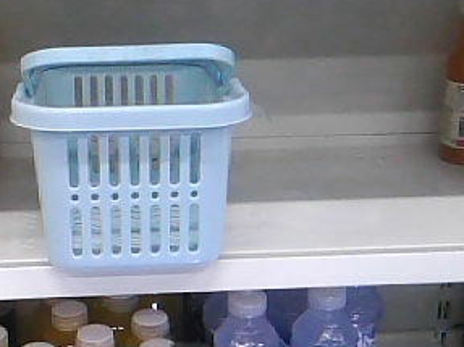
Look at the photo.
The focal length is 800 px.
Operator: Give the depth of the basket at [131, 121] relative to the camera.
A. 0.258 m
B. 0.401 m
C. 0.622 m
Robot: C
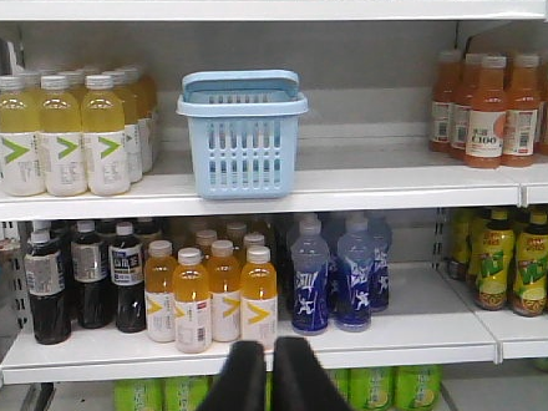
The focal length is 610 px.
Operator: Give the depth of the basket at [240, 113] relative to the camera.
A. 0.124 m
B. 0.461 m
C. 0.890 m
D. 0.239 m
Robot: C
